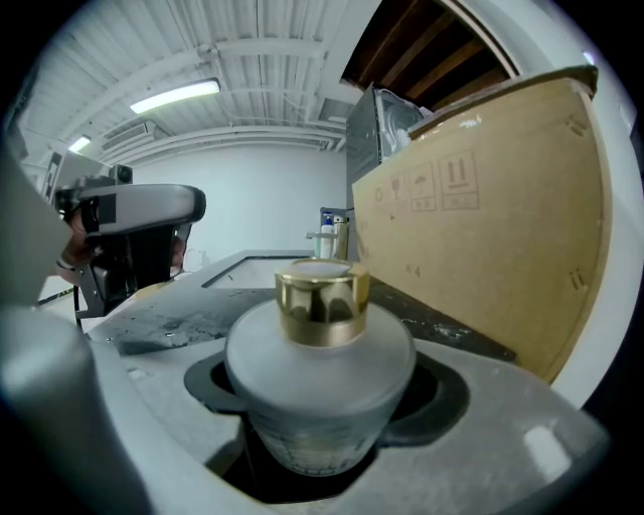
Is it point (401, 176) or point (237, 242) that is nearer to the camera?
point (401, 176)

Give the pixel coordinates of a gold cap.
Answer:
(323,295)

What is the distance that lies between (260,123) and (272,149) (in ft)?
1.664

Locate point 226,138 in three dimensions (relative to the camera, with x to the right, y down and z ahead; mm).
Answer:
(-1534, -1878, 1796)

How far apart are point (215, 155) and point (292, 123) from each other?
4.725ft

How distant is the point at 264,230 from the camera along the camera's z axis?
2.452m

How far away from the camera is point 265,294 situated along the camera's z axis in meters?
0.261

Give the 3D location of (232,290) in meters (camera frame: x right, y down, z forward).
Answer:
(-0.175, 0.065, 0.264)

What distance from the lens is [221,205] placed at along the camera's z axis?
7.234ft

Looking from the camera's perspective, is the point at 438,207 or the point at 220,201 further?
the point at 220,201

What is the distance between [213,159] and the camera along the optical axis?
79.88 inches

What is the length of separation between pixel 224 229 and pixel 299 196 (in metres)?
1.400

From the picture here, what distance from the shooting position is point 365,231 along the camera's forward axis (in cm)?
41.4

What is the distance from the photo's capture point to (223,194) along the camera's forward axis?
7.172 feet

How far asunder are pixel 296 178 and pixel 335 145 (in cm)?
97.2

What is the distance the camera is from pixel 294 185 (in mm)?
2475

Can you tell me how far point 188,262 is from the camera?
2.098 meters

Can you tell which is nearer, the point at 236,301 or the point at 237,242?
the point at 236,301
